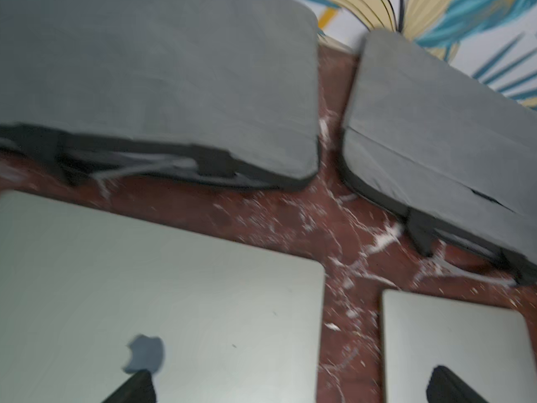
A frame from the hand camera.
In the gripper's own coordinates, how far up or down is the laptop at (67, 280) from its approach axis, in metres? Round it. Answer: Down 0.06 metres.
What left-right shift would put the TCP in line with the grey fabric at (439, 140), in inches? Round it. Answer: Right 9 inches.
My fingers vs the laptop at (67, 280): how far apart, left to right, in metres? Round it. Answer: Left 0.19 metres.
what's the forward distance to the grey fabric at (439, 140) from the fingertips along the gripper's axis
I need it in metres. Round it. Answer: 0.35 metres.
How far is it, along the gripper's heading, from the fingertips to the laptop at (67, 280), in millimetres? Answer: 127 millimetres.
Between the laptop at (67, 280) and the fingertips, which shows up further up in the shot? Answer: The laptop at (67, 280).
